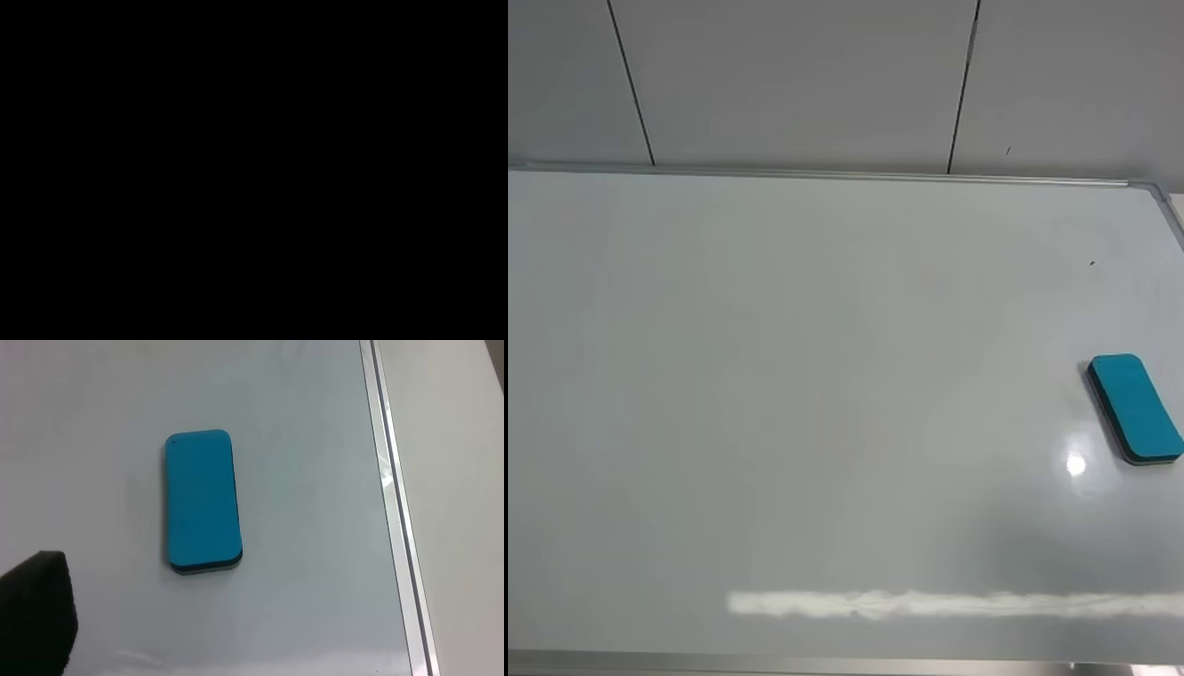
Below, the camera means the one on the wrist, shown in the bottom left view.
Looking through the camera, the small teal-blue rounded eraser at pixel (203, 501) is about 37.9 cm away.
A gripper closing on the small teal-blue rounded eraser at pixel (203, 501) needs an opening of about 4.8 cm.
